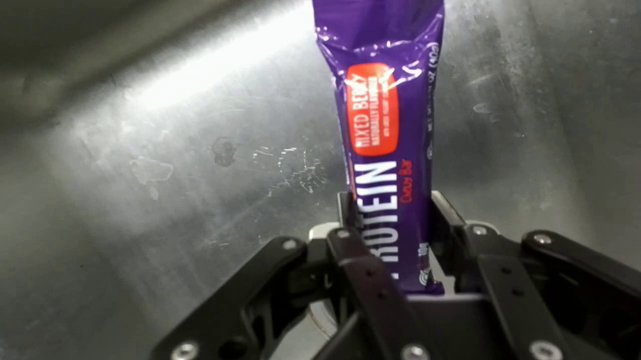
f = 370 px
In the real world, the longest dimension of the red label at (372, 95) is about 3 centimeters.
